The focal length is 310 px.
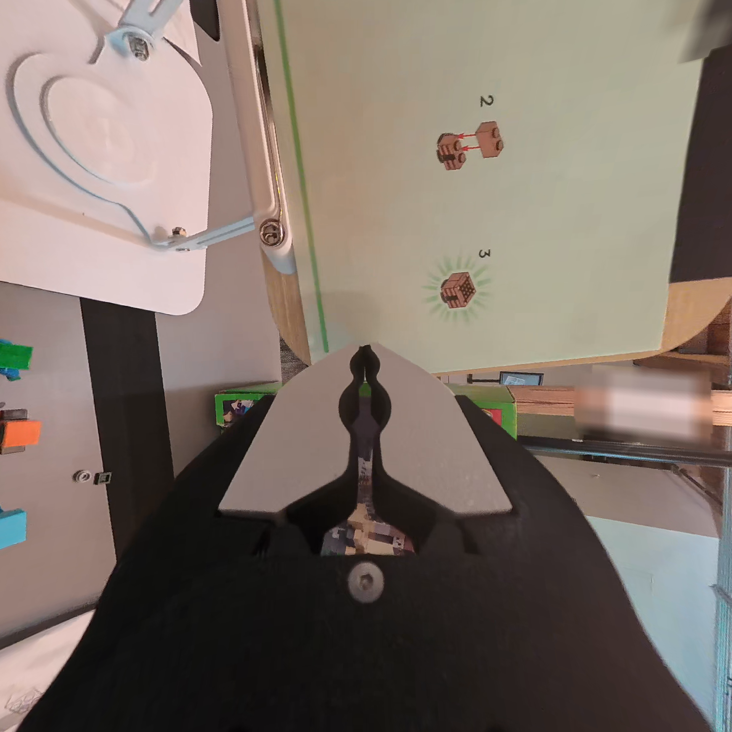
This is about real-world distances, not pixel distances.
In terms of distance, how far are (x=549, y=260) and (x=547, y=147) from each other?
4.7 cm

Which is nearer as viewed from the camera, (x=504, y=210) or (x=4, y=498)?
(x=504, y=210)

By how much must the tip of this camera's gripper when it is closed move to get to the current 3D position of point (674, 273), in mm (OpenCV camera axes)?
(148, -36, 3)

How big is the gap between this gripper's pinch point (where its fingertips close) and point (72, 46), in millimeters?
284

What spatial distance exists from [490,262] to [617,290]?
65 millimetres

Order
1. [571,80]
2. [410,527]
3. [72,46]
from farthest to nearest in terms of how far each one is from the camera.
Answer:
[72,46] → [571,80] → [410,527]

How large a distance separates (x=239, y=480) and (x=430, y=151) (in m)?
0.145

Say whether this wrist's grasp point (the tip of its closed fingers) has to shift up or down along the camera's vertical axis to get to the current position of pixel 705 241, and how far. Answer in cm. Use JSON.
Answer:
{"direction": "up", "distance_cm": 5.0}

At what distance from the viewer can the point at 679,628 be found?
131.37 inches

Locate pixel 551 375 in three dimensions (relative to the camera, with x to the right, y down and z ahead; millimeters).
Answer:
(2195, 115, 3626)

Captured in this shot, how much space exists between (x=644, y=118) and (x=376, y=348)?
15.1 centimetres

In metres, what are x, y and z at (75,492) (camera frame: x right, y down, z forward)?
(-0.195, 0.085, 0.206)

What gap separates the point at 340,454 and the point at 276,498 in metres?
0.018

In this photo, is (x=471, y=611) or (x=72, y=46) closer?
(x=471, y=611)

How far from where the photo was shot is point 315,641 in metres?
0.043

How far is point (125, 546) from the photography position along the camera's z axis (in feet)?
0.767

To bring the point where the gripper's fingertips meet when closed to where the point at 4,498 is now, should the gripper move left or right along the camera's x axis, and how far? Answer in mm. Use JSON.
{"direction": "left", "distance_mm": 209}

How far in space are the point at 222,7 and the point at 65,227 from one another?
170 mm

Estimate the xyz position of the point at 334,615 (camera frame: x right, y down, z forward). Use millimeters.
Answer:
(-5, 37, 46)

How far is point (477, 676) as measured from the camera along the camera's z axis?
4.0cm

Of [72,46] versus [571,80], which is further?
[72,46]

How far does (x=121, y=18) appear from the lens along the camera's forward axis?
0.206 metres

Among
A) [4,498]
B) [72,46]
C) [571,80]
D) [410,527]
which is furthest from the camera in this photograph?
[72,46]

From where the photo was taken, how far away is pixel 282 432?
0.082 metres

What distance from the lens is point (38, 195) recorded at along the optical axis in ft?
0.615

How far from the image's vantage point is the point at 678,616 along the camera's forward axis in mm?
3341

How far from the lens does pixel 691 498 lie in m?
3.713
